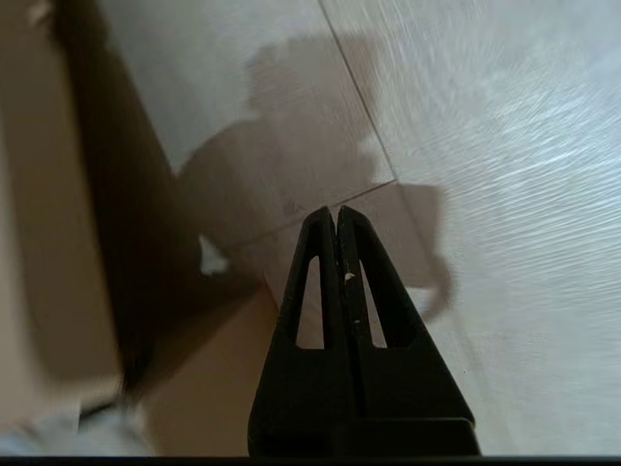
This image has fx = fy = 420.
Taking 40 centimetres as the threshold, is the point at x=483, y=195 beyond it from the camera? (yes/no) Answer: No
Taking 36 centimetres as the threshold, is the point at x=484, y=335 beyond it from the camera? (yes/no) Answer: No
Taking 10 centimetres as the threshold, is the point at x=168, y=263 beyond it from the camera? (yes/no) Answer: Yes
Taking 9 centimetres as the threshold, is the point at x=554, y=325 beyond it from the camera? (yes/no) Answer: Yes
